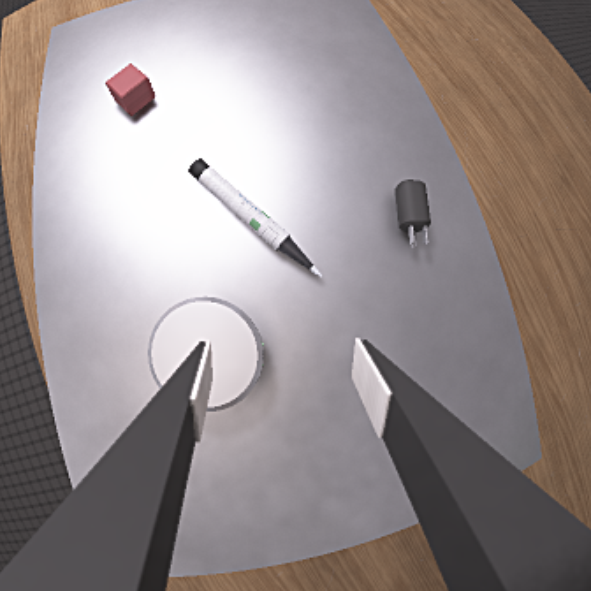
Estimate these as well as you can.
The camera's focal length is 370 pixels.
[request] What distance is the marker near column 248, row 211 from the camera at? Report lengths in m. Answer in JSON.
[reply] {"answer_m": 0.290}
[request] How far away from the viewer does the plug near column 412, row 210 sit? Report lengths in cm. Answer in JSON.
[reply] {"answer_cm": 29.2}
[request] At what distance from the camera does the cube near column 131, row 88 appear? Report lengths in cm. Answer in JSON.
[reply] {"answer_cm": 28.1}
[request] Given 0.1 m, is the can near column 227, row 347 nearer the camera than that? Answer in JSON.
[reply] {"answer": false}
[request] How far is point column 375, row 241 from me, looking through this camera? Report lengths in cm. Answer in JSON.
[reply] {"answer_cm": 31.3}
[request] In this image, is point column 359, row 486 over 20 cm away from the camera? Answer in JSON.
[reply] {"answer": true}
